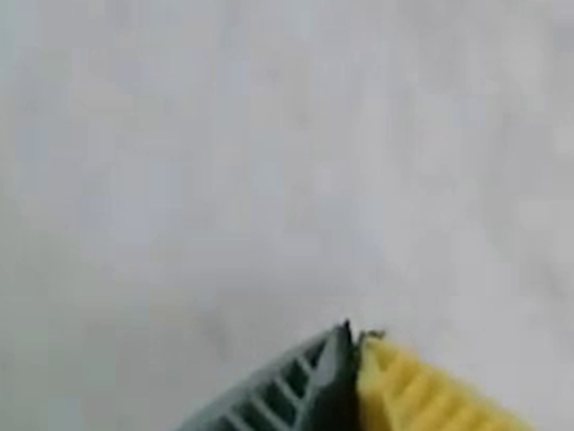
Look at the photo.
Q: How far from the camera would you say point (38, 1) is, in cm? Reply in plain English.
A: Relative to the camera, point (38, 1) sits at a depth of 15.1 centimetres.
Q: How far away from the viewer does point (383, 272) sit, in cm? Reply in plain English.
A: Measured from the camera, point (383, 272) is 13.8 centimetres away.
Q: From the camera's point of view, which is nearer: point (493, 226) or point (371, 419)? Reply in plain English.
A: For point (493, 226) versus point (371, 419), closer to the camera is point (371, 419).
